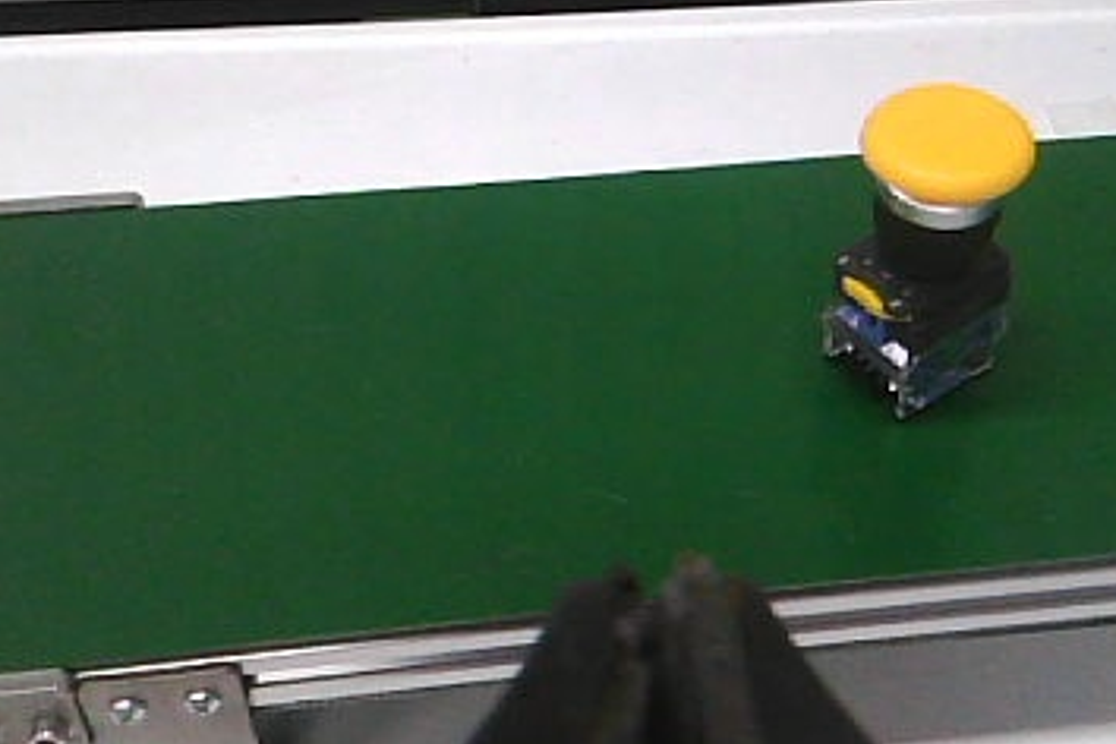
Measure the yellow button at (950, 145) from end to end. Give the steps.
True span ≈ 3.7 cm
Endpoints: (862, 145), (1035, 145)
Apparent span = 1035 - 862 = 173 px
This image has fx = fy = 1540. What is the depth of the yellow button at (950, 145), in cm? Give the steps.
Distance = focal length × true span / apparent span = 1540 × 3.7 / 173 = 32.9 cm
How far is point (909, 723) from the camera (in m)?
0.397
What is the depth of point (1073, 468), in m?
0.366
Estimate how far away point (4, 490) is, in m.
0.356
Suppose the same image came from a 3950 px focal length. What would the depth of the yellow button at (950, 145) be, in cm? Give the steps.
Distance = focal length × true span / apparent span = 3950 × 3.7 / 173 = 84.5 cm
